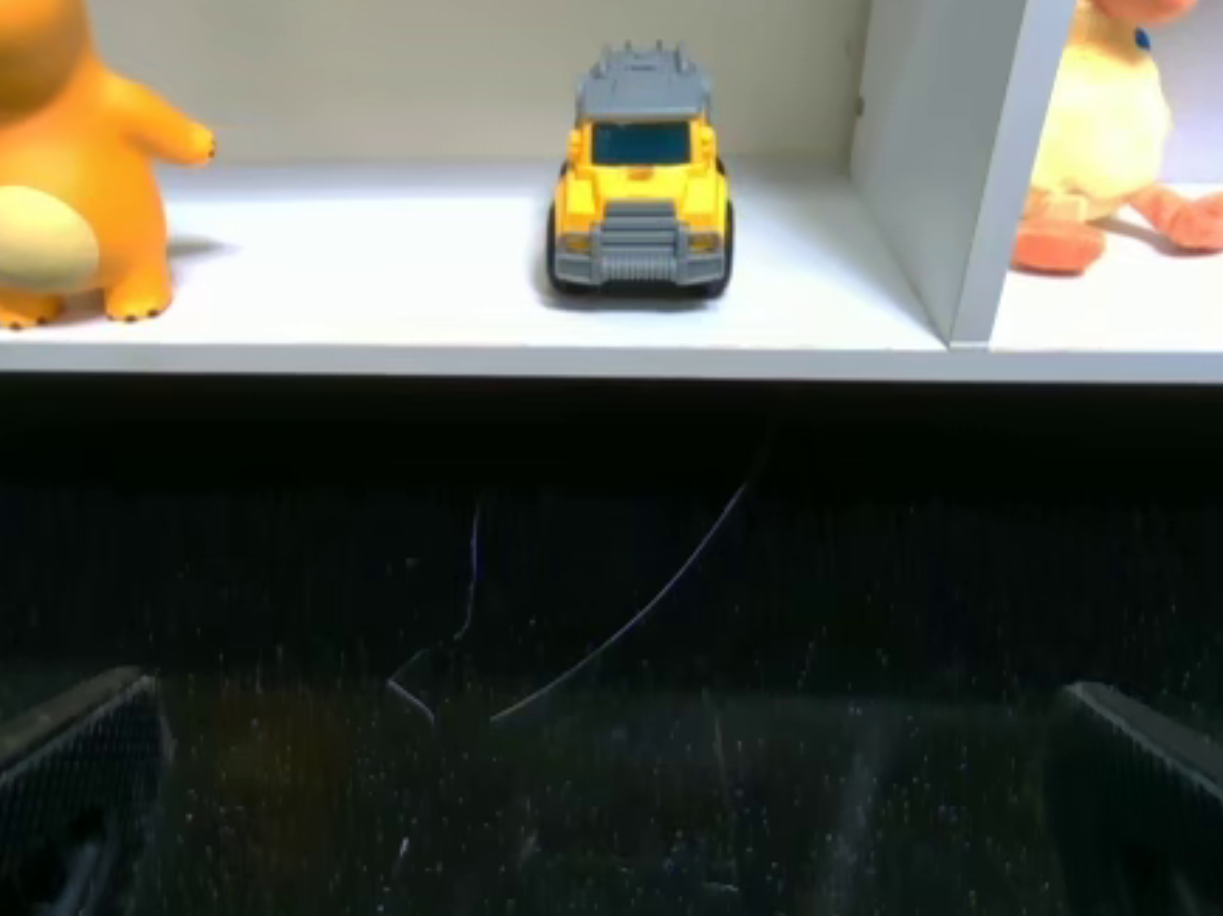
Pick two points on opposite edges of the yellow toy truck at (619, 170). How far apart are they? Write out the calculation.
Actual size ≈ 5.6 cm
Endpoints: (560, 169), (727, 172)
Size in the image = √((727 - 560)² + (172 - 169)²) = 167 px
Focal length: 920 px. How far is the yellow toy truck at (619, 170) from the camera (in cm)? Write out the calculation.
Depth = focal length × actual size / size in the image = 920 × 5.6 / 167 = 30.9 cm
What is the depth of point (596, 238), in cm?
29.7
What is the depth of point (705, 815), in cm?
25.8
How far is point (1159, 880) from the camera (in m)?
0.078
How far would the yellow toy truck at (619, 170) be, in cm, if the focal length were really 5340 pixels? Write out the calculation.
Depth = focal length × actual size / size in the image = 5340 × 5.6 / 167 = 179.1 cm
